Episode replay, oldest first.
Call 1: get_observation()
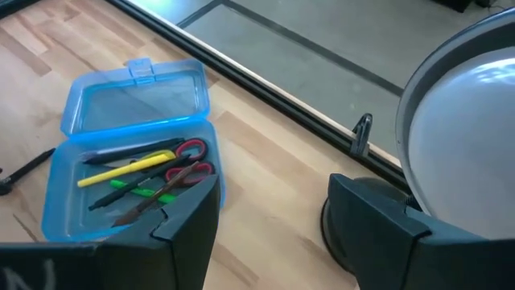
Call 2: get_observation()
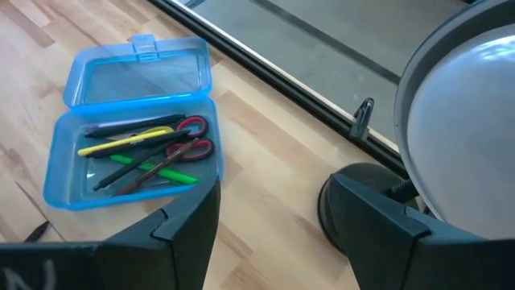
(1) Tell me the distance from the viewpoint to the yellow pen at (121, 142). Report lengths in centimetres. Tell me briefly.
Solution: About 36.5 centimetres.
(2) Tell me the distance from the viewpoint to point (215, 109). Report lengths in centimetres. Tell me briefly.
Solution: Roughly 39.9 centimetres.
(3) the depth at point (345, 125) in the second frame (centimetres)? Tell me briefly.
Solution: 39.8 centimetres.
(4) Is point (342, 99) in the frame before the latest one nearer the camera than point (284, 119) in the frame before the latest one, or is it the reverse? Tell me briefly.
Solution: That's point (284, 119) in the frame before the latest one.
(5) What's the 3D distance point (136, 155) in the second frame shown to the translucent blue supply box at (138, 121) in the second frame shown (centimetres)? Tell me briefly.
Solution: My estimate is 5.5 centimetres.
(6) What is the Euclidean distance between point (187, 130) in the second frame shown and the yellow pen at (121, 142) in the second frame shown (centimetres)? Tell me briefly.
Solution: Close to 9.3 centimetres.
